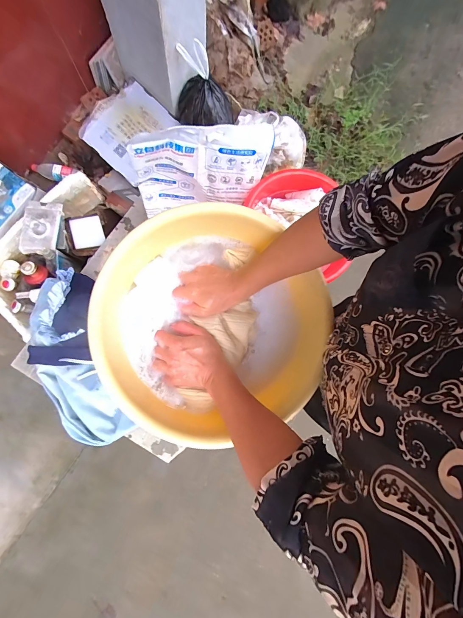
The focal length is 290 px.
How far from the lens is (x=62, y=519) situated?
1256 mm

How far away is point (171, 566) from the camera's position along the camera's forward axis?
1.257 meters

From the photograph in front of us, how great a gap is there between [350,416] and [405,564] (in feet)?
0.345

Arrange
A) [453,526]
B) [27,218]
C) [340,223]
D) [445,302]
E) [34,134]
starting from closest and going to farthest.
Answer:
[453,526] < [445,302] < [340,223] < [27,218] < [34,134]

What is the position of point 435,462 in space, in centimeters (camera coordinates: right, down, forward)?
(13.3, 10.0, 18.8)

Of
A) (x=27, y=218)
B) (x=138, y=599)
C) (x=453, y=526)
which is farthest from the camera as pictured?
(x=138, y=599)

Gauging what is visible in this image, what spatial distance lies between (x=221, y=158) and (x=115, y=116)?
996 millimetres

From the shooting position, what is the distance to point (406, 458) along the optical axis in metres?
0.204

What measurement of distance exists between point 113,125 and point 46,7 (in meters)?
0.414

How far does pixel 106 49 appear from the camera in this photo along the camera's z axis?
50.40 inches

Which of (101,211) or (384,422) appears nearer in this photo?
(384,422)

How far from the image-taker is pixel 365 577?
0.650 feet

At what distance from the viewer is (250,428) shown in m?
0.374

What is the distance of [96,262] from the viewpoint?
97.8 centimetres

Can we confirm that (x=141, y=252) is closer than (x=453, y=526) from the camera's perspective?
No

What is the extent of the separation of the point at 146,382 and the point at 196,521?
1121mm

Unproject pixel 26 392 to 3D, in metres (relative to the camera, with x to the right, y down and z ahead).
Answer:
(-0.938, 0.382, 1.323)

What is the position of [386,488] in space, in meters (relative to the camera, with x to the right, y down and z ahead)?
(0.109, 0.125, 0.203)

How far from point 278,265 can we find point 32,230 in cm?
101.9

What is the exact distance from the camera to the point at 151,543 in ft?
4.146

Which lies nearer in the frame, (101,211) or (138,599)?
(101,211)

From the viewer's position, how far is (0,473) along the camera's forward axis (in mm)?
1307

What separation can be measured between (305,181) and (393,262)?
2.111 feet
